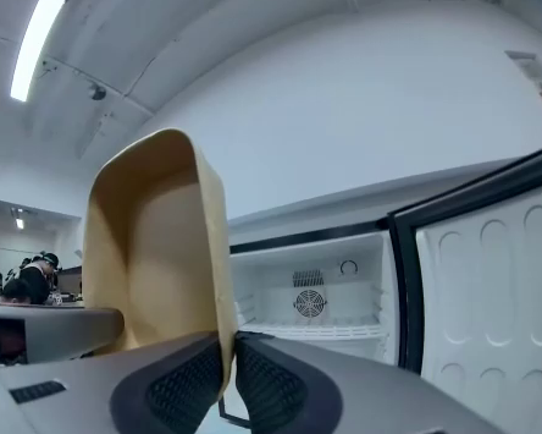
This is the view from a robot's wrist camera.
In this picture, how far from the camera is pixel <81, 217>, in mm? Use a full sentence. The z-distance from the camera to pixel <81, 217> is 1980 mm.
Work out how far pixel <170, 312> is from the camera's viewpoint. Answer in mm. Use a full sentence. In camera coordinates, pixel <170, 312> has a depth of 112 mm.
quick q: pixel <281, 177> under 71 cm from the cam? No.
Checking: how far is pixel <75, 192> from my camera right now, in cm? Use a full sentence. Relative to the camera, pixel <75, 192> sits at a depth of 195.1 cm.
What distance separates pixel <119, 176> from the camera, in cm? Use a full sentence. The distance from the camera to pixel <119, 176> is 11.9 cm.
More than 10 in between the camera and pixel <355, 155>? Yes.
